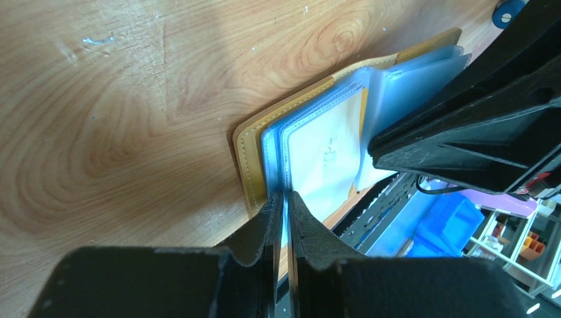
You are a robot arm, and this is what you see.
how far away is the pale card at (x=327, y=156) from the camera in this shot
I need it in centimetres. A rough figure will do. The depth is 15 centimetres.
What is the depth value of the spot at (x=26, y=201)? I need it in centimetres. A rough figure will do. 7 centimetres from the camera.
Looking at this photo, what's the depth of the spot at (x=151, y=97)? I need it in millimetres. 83 millimetres.
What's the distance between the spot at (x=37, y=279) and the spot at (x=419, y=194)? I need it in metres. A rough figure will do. ~0.53 metres
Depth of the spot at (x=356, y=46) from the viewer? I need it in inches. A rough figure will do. 6 inches from the camera.
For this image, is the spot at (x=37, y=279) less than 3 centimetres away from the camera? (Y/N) N
